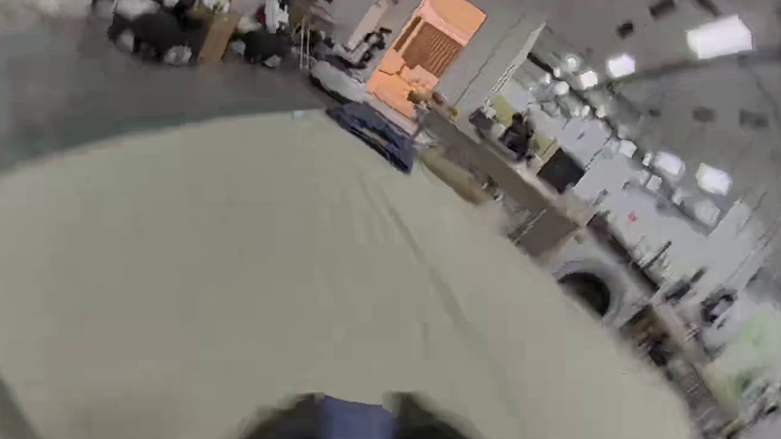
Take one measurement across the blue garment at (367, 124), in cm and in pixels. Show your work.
Physical span ≈ 26.1 cm
Opposite edges: (341, 105), (413, 159)
Span in the image = √((413 − 341)² + (159 − 105)²) = 90 px
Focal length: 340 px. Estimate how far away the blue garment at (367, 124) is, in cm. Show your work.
Depth = focal length × physical span / span in the image = 340 × 26.1 / 90 = 98.6 cm
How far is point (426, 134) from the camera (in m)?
1.671
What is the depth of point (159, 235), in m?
0.310
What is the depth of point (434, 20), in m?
5.253
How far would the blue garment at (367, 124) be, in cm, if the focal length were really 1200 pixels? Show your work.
Depth = focal length × physical span / span in the image = 1200 × 26.1 / 90 = 348.0 cm
